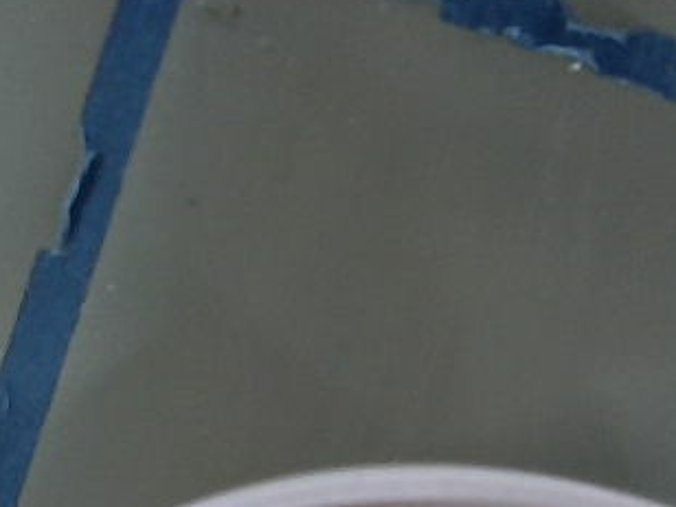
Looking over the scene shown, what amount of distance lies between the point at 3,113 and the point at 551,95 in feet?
0.302

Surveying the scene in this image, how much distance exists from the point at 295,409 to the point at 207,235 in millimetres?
33

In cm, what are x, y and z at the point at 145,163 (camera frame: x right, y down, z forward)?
(-3.2, -1.5, 17.2)

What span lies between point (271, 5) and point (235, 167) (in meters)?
0.027

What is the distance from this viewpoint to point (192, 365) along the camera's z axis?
0.172 meters

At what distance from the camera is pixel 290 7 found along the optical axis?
0.570 feet

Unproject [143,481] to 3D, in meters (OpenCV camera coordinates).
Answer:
(-0.034, 0.039, 0.172)

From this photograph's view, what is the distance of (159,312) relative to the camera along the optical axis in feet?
0.565

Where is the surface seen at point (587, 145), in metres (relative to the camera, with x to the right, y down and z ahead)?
(0.042, -0.018, 0.176)

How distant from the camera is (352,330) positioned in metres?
0.174

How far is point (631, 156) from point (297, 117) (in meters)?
0.057

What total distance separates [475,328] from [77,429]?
0.071 metres

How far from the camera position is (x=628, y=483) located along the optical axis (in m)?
0.175

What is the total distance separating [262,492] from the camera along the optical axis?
0.557ft

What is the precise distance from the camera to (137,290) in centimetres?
17.2

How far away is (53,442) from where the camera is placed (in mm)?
171

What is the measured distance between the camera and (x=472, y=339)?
0.573 feet

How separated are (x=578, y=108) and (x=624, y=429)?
5.5cm
